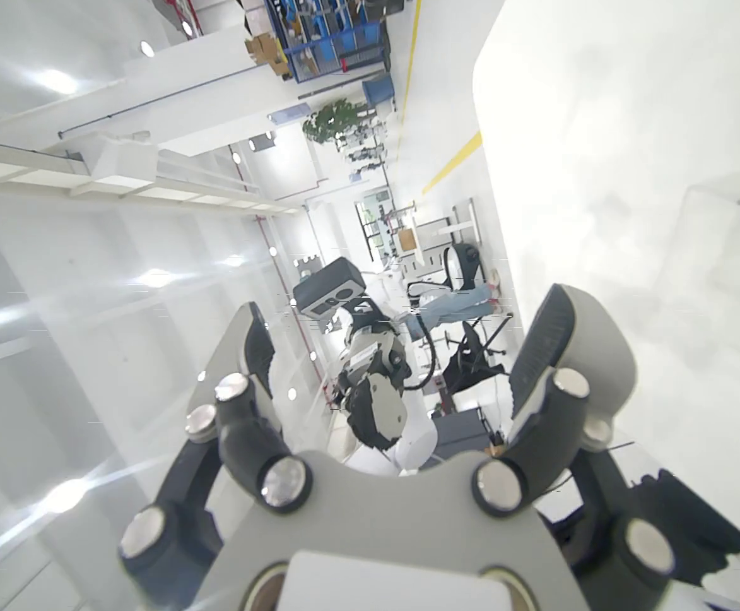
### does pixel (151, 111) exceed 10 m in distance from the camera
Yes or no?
No.

